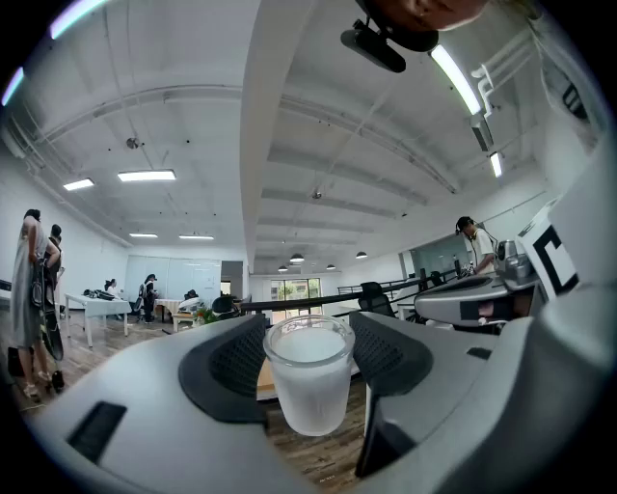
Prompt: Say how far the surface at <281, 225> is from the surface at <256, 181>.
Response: 14 feet

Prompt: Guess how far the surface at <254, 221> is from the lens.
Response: 7 feet

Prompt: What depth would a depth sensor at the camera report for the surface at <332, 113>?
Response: 6 feet

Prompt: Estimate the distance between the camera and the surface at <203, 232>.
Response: 19 feet

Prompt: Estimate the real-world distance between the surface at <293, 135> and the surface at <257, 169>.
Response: 6 feet

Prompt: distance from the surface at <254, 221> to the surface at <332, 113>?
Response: 7 feet

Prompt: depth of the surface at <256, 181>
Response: 4 feet

